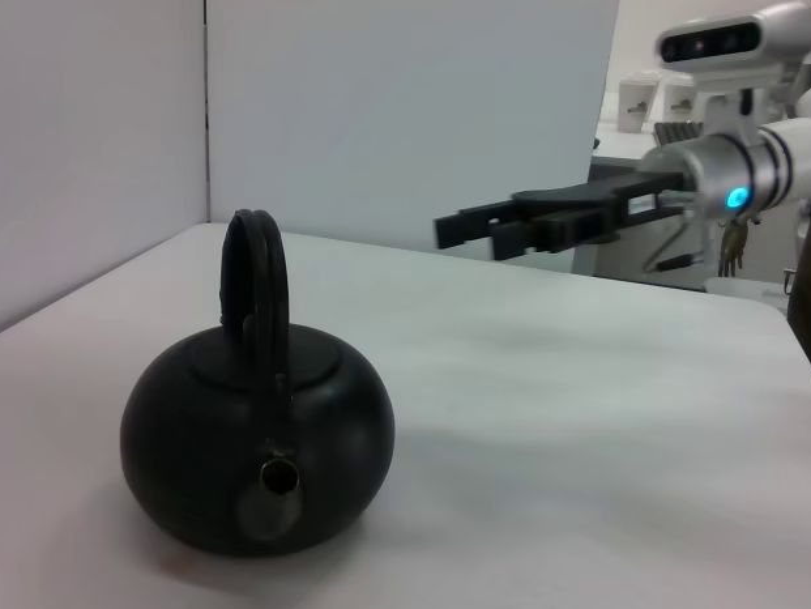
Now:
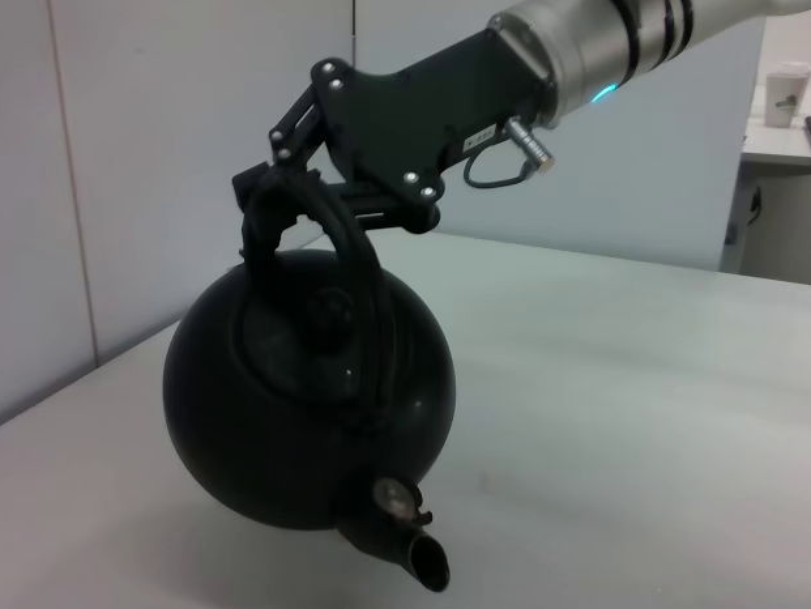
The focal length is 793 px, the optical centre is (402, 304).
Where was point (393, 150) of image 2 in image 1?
moved
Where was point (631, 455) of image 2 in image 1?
[486, 462]
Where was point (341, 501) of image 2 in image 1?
moved
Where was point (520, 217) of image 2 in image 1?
[382, 218]
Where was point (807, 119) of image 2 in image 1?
[656, 125]
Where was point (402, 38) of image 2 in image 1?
[257, 29]
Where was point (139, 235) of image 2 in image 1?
out of view
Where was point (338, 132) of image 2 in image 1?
moved
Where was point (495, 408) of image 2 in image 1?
hidden
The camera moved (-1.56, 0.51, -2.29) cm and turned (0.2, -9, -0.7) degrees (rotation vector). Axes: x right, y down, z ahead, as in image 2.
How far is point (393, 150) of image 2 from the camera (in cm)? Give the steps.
Same point in image 1: it moved, so can't triangulate
Depth ≈ 32.5 cm
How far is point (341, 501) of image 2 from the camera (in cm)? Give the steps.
Same point in image 1: it moved, so can't triangulate
Depth ≈ 32.3 cm
